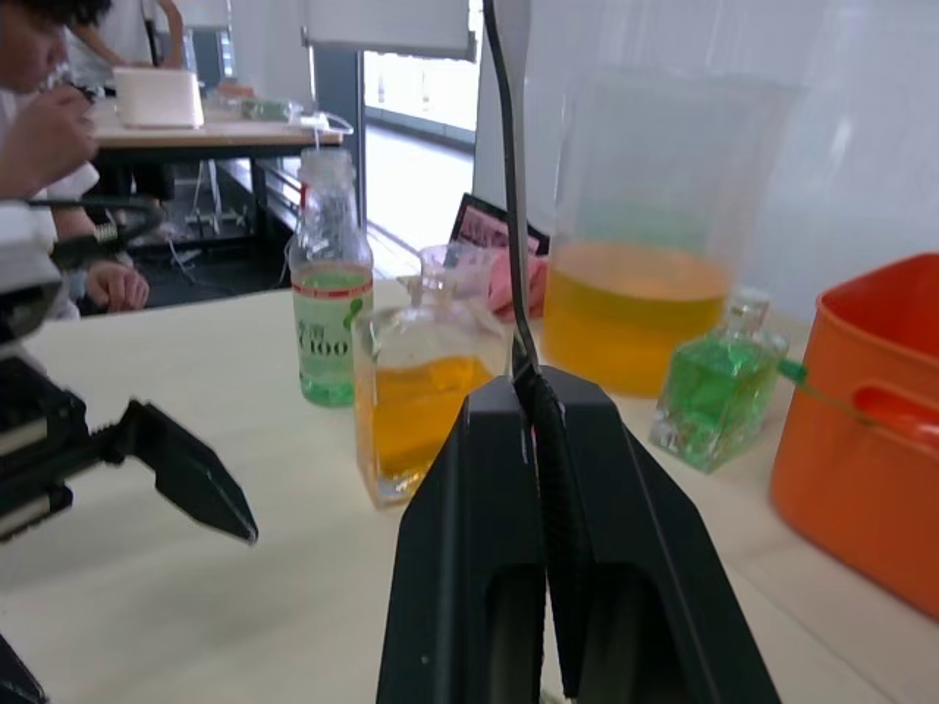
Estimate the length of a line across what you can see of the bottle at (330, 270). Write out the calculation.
Real span ~ 20.0 cm
Endpoints: (330, 148), (330, 405)
Span in the image = 405 - 148 = 257 px
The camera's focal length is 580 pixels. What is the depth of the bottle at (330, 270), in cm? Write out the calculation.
Depth = focal length * real span / span in the image = 580 * 20.0 / 257 = 45.1 cm
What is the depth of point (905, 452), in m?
0.30
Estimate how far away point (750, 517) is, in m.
0.39
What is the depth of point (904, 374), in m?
0.30
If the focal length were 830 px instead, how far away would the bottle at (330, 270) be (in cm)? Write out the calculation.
Depth = focal length * real span / span in the image = 830 * 20.0 / 257 = 64.6 cm
